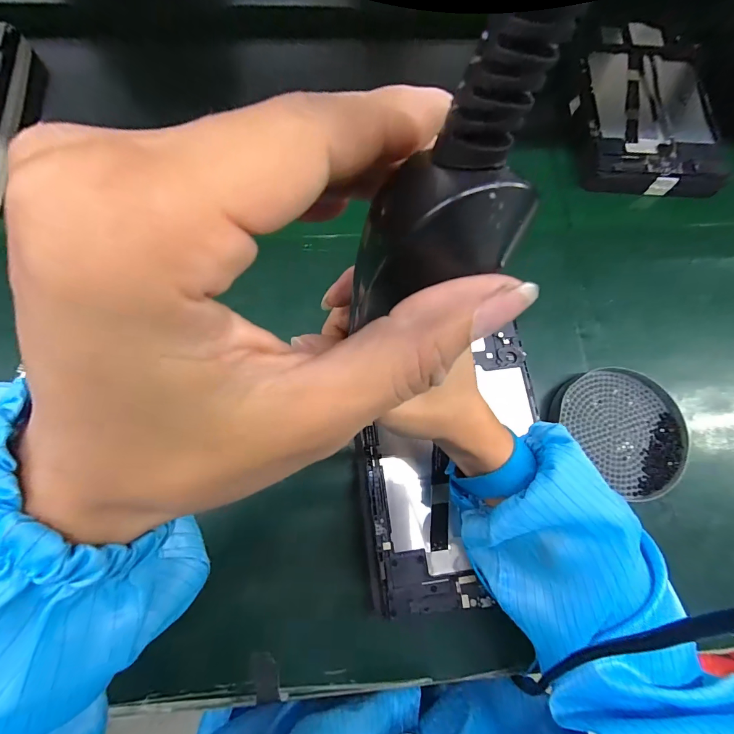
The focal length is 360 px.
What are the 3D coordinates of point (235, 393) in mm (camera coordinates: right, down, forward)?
(-26, 5, 70)

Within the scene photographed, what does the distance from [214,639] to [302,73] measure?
38.89 inches

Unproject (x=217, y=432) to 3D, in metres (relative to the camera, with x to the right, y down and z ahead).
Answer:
(-0.029, 0.013, 0.070)

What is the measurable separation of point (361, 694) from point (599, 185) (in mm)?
532

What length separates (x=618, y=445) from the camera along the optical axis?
317 mm

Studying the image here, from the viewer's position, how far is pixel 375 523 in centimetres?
27.3

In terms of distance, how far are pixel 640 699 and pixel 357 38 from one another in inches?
41.36

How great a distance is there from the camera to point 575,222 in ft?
1.309

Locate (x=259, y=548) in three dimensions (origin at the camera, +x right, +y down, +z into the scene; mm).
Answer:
(-89, 149, 289)

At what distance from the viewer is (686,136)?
396 millimetres

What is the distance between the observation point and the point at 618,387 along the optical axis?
1.077 ft

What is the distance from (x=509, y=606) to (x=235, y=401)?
242mm

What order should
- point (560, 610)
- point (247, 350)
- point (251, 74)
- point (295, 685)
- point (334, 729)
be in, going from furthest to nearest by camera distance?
point (251, 74)
point (295, 685)
point (334, 729)
point (560, 610)
point (247, 350)

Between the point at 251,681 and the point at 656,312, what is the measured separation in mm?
488

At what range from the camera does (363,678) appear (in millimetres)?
271

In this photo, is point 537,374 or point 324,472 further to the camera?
point 537,374

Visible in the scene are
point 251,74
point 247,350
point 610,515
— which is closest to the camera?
point 247,350

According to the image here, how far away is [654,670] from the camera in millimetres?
199

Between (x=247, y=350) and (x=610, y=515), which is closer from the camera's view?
(x=247, y=350)

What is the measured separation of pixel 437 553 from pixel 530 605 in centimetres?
7.1

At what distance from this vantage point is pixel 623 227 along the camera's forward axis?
1.289ft

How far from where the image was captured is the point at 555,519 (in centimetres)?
18.4
